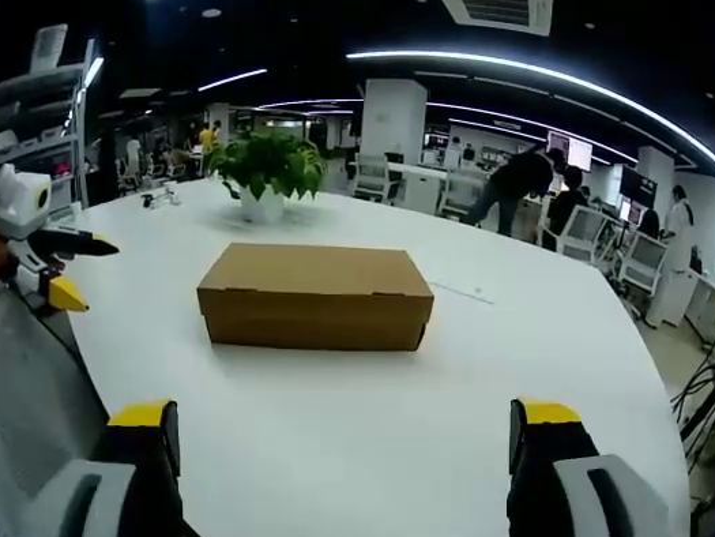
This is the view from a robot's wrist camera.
camera depth of the shoe box seen at <315, 296>	33.5 cm.
the spot at pixel <390, 502> z distance from camera	18.9 cm.
sensor-to-spot at pixel <127, 205> distance	110.2 cm.
farther from camera (the spot at pixel <252, 348> vs the spot at pixel <401, 89>)	The spot at pixel <401, 89>.
the spot at pixel <529, 86> z distance from camera	361.0 cm.
distance camera to the spot at pixel <277, 438>	24.2 cm.
